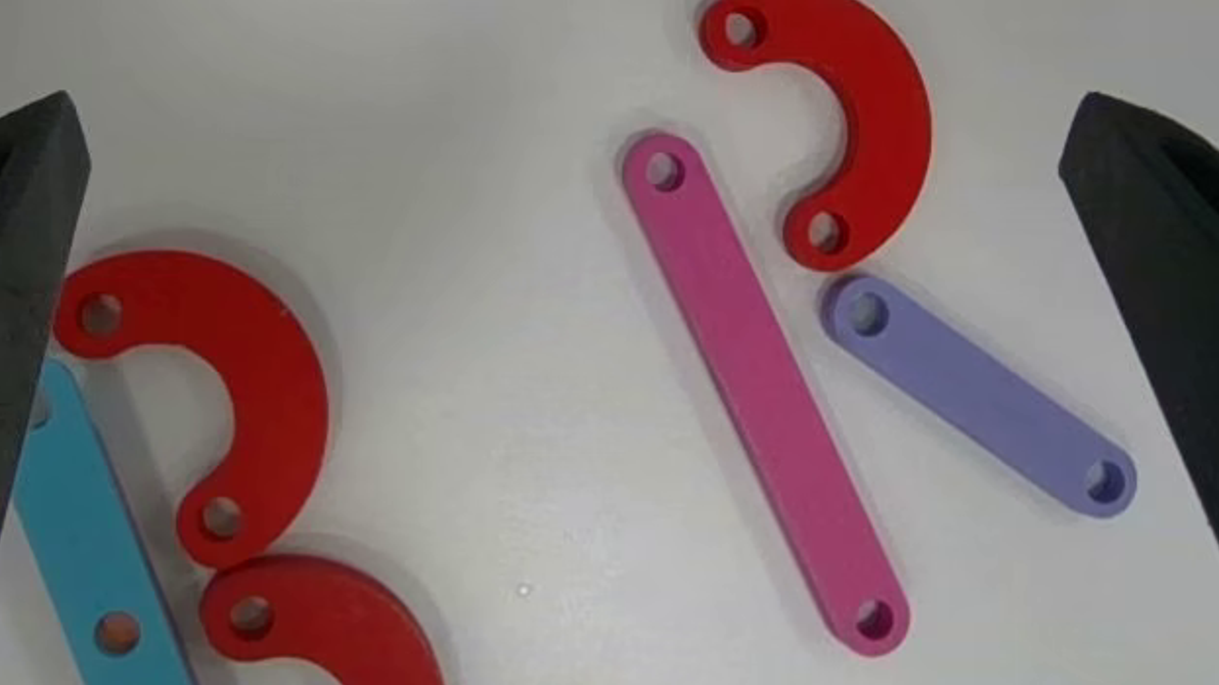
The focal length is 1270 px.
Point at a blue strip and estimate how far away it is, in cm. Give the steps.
Position in the image: (77, 525)
Endpoints: (70, 646), (164, 609)
Span in pixels = √((164 - 70)² + (646 - 609)²) = 101 px
True span ≈ 2.1 cm
Distance = focal length × true span / span in pixels = 1270 × 2.1 / 101 = 26.4 cm
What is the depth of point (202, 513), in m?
0.271
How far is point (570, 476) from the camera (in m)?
0.286
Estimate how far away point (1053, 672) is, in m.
0.299
